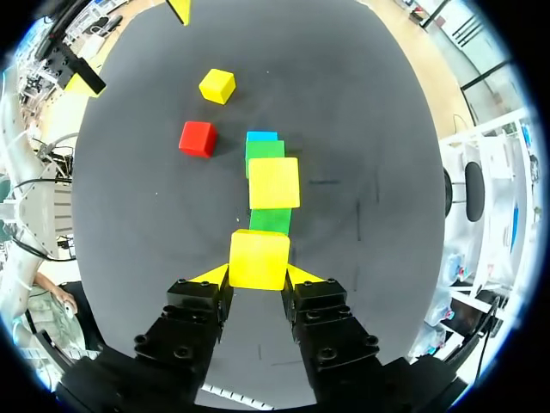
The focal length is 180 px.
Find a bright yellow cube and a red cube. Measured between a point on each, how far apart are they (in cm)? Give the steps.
Bright yellow cube: pixel (273, 182), depth ~ 10.6 cm
Red cube: pixel (198, 142), depth ~ 16.6 cm
Difference in the image plane ~ 8.6 cm
Depth difference = 16.6 - 10.6 = 6.0 cm
Distance = sqrt(difference in the image plane**2 + depth difference**2) = sqrt(8.6**2 + 6.0**2) = 10.5 cm
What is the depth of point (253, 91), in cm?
19.6
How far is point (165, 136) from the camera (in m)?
0.19
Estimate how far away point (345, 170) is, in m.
0.20
